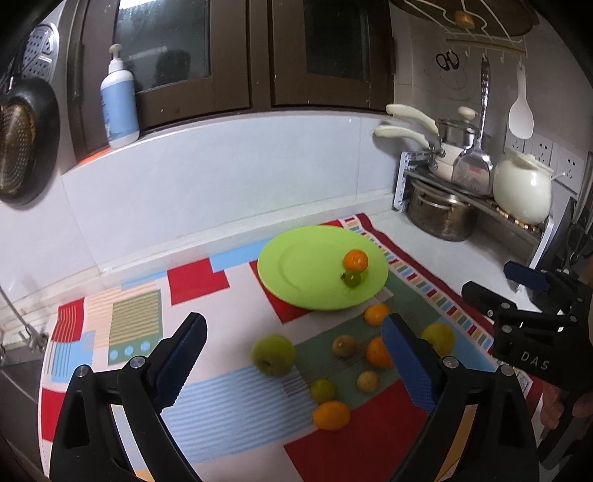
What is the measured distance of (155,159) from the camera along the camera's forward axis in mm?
292

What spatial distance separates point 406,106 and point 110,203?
58.8 centimetres

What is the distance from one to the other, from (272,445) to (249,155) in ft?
1.366

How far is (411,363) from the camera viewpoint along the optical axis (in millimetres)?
74

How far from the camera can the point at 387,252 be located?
0.424 meters

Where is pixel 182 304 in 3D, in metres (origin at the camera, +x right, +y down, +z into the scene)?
(-0.179, 0.084, 0.329)

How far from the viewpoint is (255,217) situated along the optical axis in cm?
43.5

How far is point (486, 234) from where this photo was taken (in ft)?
1.584

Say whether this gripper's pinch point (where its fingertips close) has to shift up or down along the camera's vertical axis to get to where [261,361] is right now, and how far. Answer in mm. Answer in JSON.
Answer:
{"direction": "down", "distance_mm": 82}

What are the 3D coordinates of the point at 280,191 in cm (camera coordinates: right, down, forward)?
(-2.6, -11.6, 43.0)

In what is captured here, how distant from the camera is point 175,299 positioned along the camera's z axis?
337 mm

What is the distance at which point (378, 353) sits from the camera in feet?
0.739

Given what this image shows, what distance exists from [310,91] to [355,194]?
0.869ft

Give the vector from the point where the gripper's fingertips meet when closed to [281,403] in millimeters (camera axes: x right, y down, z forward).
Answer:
(-13, 131, 79)

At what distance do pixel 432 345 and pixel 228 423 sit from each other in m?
0.249

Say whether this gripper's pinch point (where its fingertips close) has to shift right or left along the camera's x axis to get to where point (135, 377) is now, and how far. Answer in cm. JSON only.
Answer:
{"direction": "left", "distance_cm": 5.5}

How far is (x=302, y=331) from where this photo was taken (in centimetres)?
28.9

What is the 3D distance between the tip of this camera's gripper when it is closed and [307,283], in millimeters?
229

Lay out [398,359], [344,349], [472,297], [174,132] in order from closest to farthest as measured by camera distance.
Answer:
[398,359] < [472,297] < [344,349] < [174,132]

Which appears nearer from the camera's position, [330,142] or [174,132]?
[174,132]

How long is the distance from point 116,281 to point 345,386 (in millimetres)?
426

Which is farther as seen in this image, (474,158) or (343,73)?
(343,73)

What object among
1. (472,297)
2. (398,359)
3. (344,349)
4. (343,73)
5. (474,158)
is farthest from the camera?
(343,73)

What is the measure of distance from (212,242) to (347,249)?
25.2cm

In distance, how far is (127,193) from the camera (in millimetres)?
293

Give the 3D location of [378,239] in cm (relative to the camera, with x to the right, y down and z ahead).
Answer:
(17.8, -2.5, 45.6)

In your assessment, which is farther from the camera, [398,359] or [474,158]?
[474,158]
